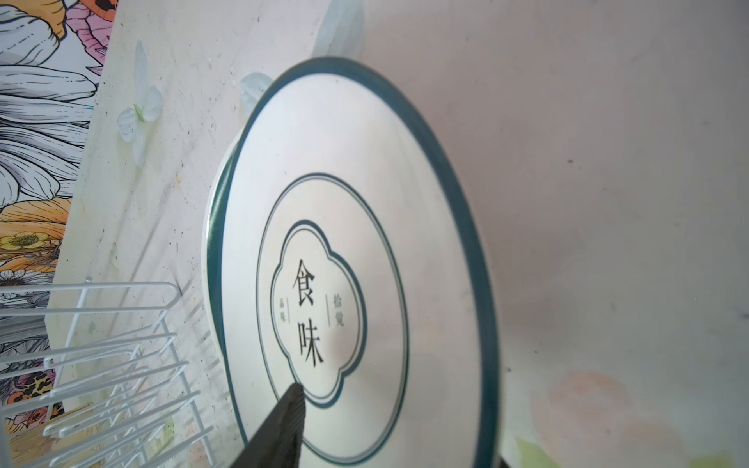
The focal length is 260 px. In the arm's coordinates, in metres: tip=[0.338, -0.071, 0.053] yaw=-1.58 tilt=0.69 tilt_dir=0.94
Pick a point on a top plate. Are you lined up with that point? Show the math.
Top plate: at (344, 243)
Spot straight below the gripper: (410, 350)
Error right in the picture ~ -0.022 m
Error up in the picture ~ 0.050 m
Picture right, in the arm's axes = (cos(yaw), sin(yaw)) = (cos(-1.58), sin(-1.58)) = (-0.009, -1.000)
Picture up, in the arm's axes = (-sin(yaw), cos(yaw)) = (1.000, -0.009)
Move = error right * picture right + error up * picture up = -0.022 * (-0.009, -1.000) + 0.050 * (1.000, -0.009) = (0.050, 0.022) m
Goal = tip + move = (0.338, -0.071) + (0.050, 0.022) = (0.388, -0.049) m
Distance to move = sqrt(0.050**2 + 0.022**2) = 0.055 m
Lined up (within 0.02 m)? 0.055 >= 0.02, so no
